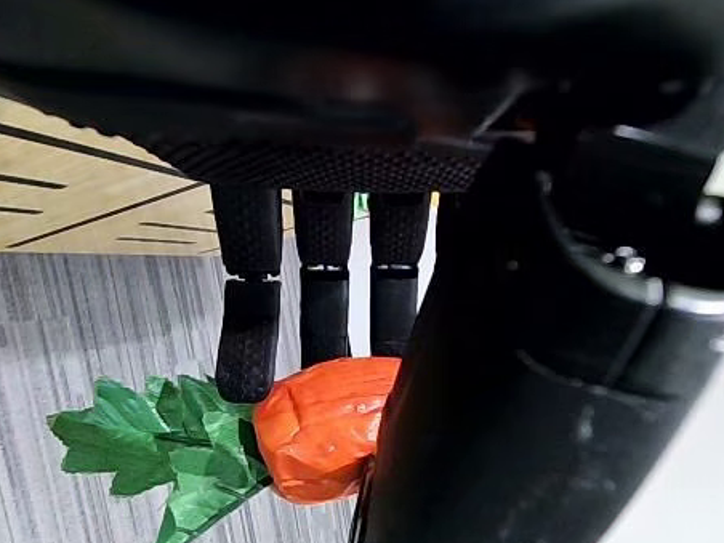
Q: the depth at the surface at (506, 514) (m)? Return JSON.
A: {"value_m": 0.058}
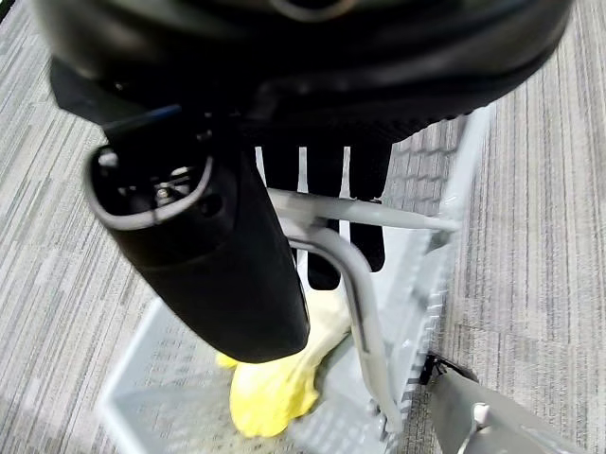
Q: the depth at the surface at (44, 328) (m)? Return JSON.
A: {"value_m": 0.798}
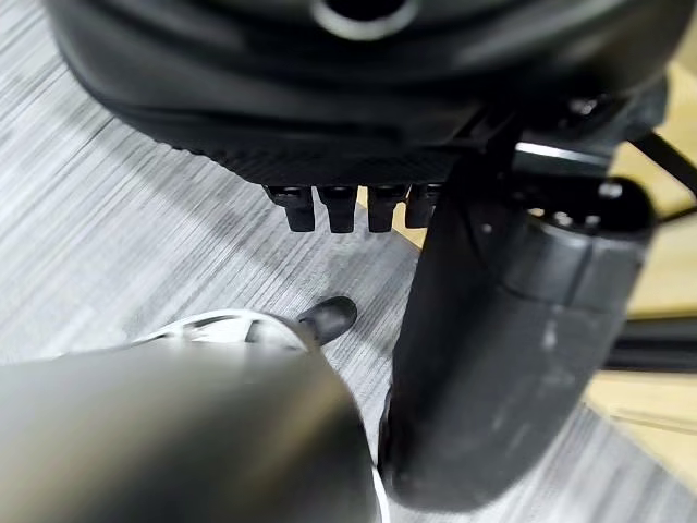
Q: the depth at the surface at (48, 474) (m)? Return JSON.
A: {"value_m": 0.061}
